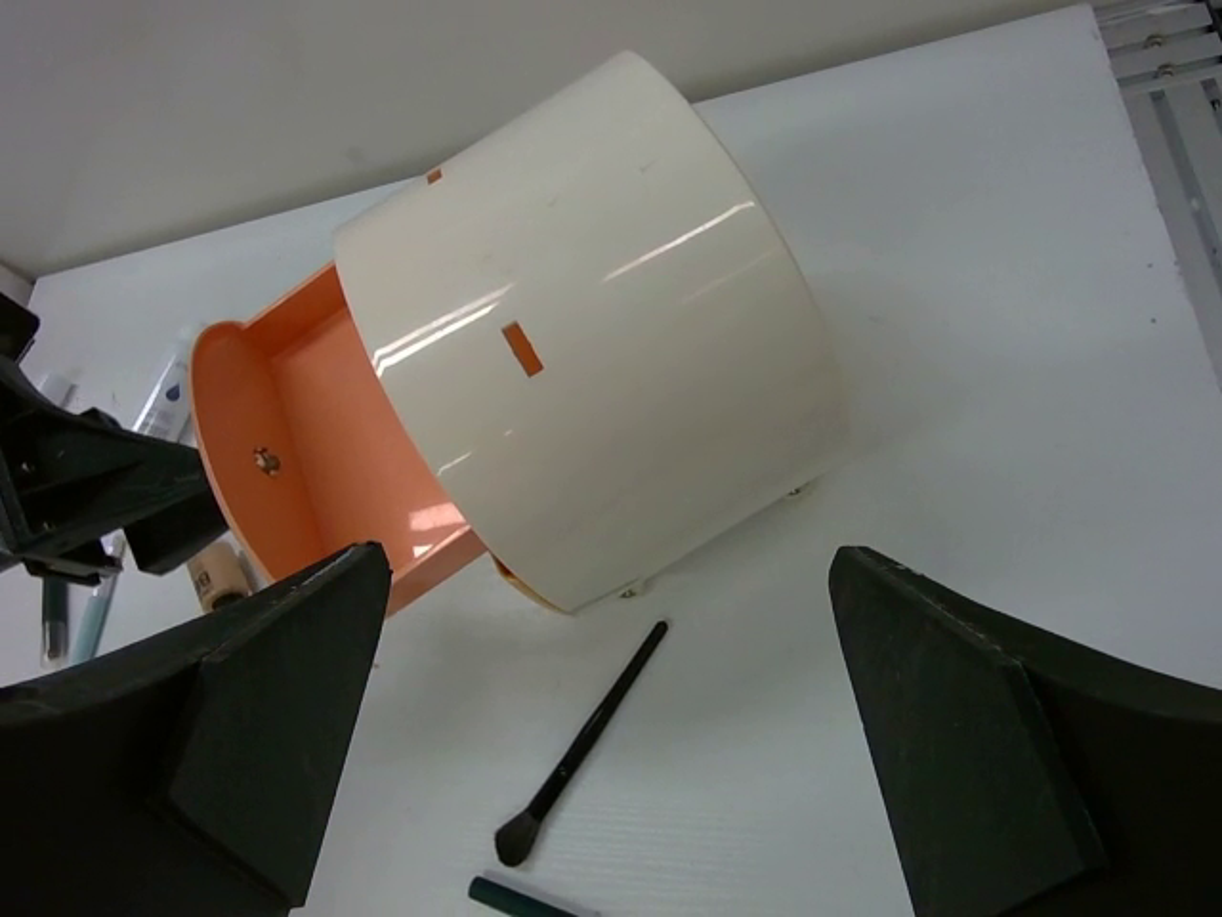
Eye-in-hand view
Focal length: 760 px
- Which of the small brush near (x=516, y=839) or the big cream cylinder near (x=587, y=316) could the wrist camera touch with a shorter straight move?
A: the small brush
B: the big cream cylinder
- B
- Suppose we store range-from-camera for the big cream cylinder near (x=587, y=316) and the small brush near (x=516, y=839). Which gets the minimum of the two ranges, the big cream cylinder near (x=587, y=316) or the small brush near (x=516, y=839)?
A: the small brush
B: the big cream cylinder
- B
